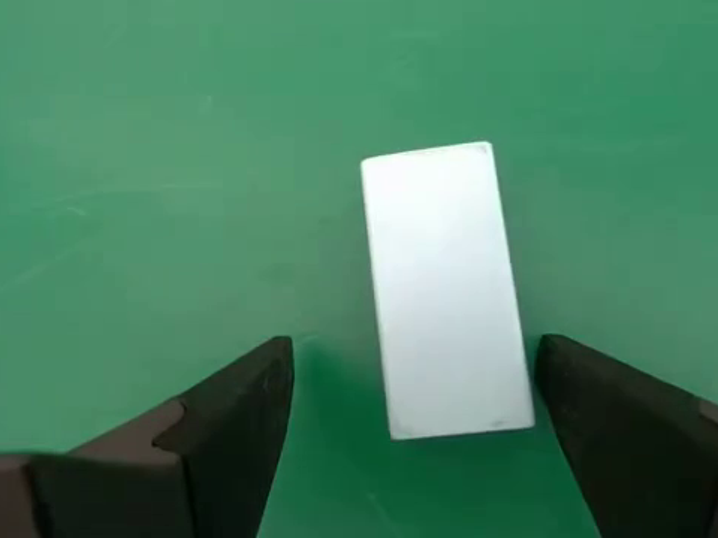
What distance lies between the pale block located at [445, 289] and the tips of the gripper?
1 in.
